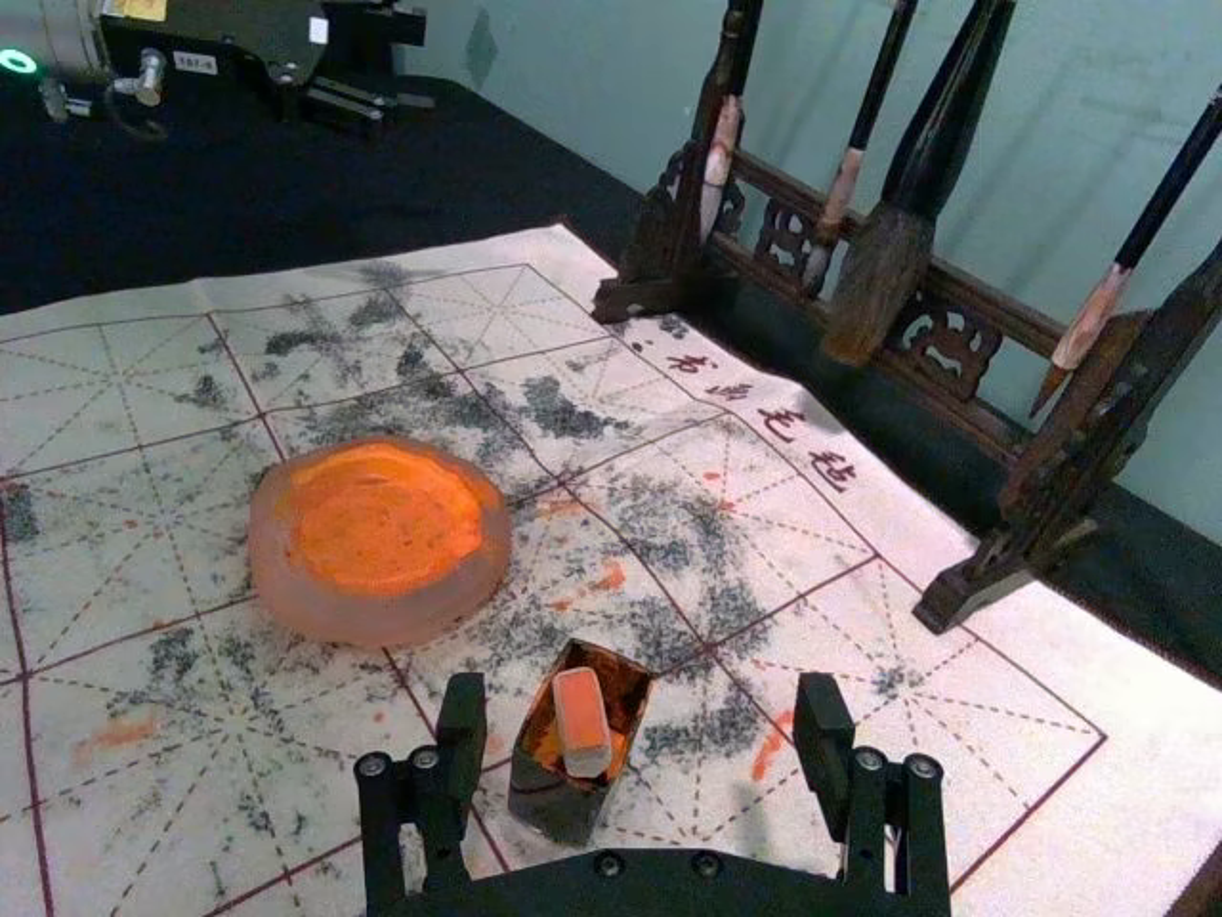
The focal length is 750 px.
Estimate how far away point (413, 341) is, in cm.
40.6
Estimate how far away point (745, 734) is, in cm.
24.5
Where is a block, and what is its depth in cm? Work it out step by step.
Location: (581, 721)
Opposite edges: (555, 728), (606, 719)
Apparent size = √((606 − 555)² + (728 − 719)²) = 52 px
True size ≈ 1.1 cm
Distance from the camera = focal length × true size ÷ apparent size = 750 × 1.1 ÷ 52 = 15.9 cm
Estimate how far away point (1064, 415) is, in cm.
26.9
